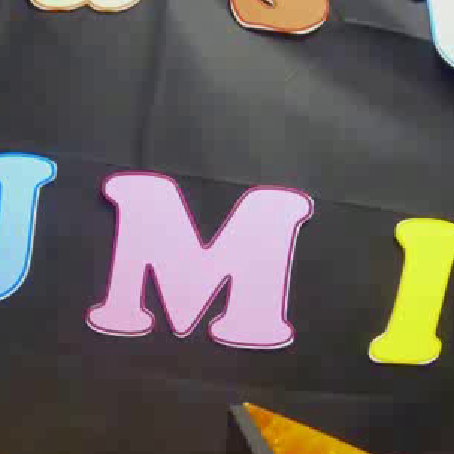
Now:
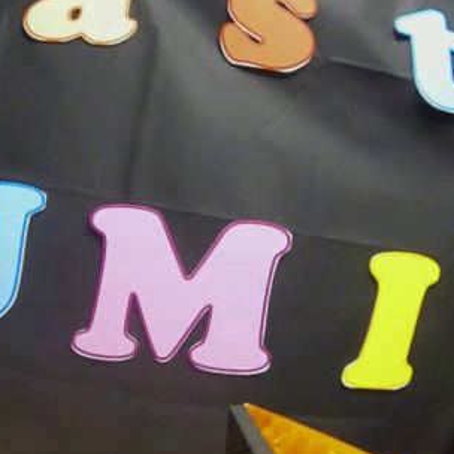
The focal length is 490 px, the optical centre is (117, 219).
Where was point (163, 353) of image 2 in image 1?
[182, 327]
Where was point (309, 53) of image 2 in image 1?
[324, 14]
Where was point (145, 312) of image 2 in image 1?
[162, 285]
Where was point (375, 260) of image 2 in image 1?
[401, 227]
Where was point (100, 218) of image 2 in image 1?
[113, 187]
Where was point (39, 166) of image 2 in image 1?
[49, 136]
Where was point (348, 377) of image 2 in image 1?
[375, 351]
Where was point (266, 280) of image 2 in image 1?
[287, 248]
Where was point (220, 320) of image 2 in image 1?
[240, 291]
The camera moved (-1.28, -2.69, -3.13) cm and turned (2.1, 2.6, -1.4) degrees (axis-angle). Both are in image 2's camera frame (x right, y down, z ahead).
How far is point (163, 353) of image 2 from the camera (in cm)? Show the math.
Same point in image 1: (182, 327)
Lens distortion: too large to triangulate
Depth ≈ 80.0 cm
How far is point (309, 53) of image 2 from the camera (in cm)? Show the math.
Same point in image 1: (324, 14)
Lens distortion: too large to triangulate
Depth ≈ 79.6 cm
